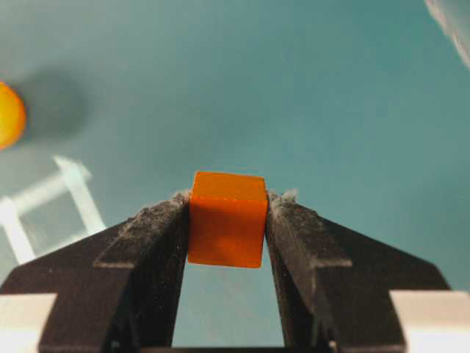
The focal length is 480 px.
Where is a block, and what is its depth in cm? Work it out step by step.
Position in the image: (227, 219)
Endpoints: (224, 265), (231, 174)
Apparent size = sqrt((231 - 224)**2 + (265 - 174)**2) = 91 px
Actual size ~ 2.9 cm
Distance = focal length * actual size / apparent size = 480 * 2.9 / 91 = 15.3 cm
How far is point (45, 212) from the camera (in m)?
0.341
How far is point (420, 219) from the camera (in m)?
0.329
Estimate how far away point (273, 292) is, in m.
0.327
